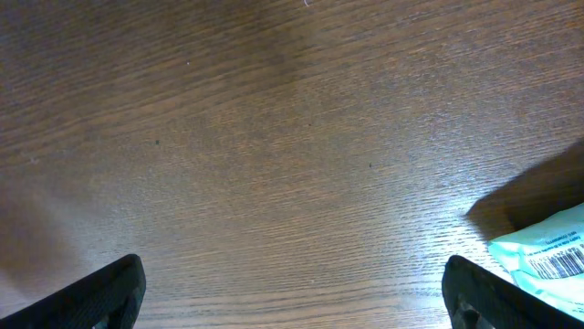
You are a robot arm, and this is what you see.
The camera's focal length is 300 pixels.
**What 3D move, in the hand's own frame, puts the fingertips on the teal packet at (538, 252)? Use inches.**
right by 5.3 inches / down by 1.5 inches / forward by 2.1 inches

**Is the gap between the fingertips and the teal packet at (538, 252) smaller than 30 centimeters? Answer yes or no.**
yes

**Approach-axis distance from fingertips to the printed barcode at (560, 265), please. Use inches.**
~1.8 inches

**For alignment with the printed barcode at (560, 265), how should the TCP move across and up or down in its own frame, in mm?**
right by 140 millimeters / down by 40 millimeters

